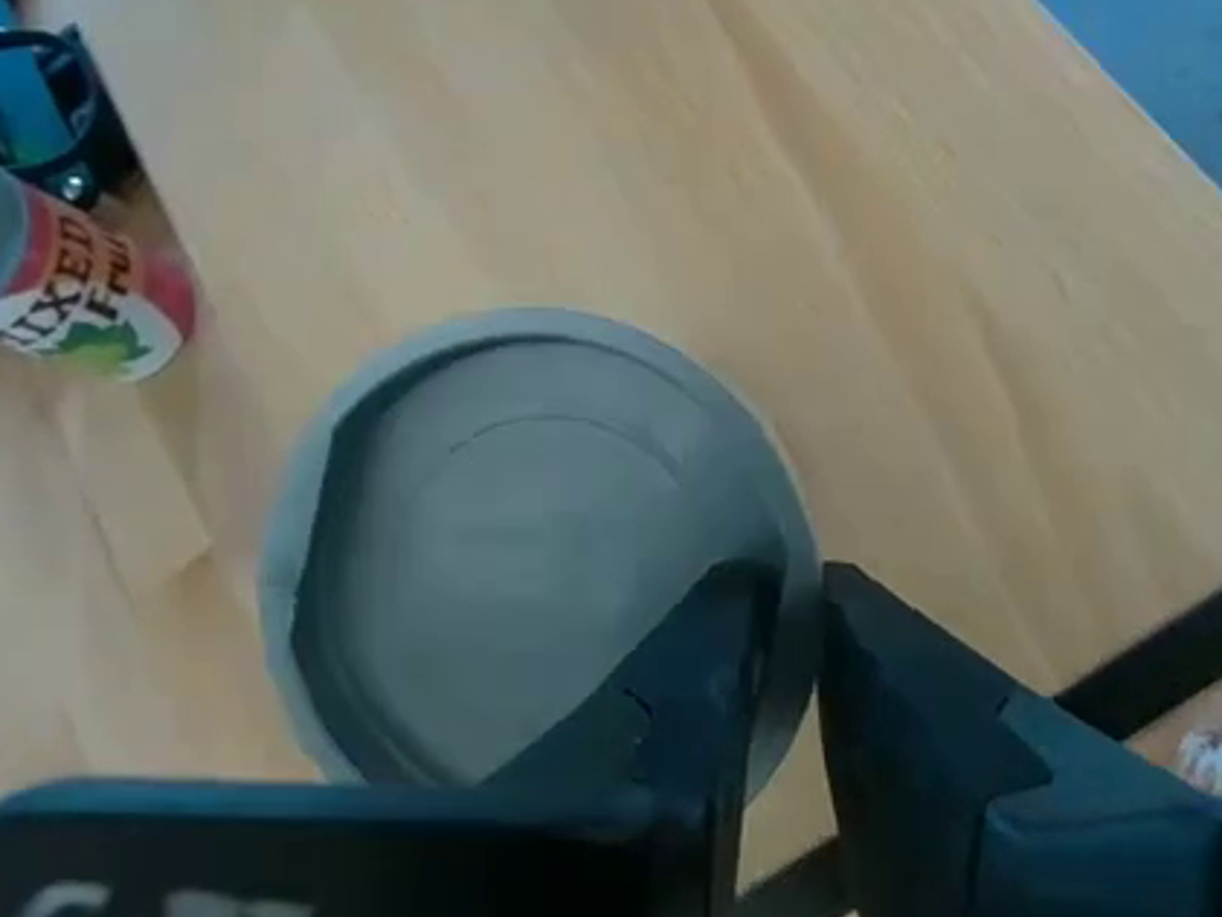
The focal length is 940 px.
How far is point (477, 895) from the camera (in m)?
0.036
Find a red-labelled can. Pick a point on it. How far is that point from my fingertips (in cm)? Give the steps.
Where the fingertips would meet: pixel (777, 604), depth ≈ 11.0 cm
Red-labelled can: pixel (30, 274), depth ≈ 34.8 cm
Forward = object depth − fingertip depth = 34.8 − 11.0 = 23.8 cm
Right of the fingertips ≈ -25.7 cm
Down from the fingertips ≈ -8.1 cm
Straight-line distance = √(forward² + right² + down²) = √(23.8² + (-25.7)² + (-8.1)²) = 36.0 cm
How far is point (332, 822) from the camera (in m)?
0.035
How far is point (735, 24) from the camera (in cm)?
21.4
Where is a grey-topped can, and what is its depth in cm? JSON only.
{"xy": [515, 552], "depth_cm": 11.9}
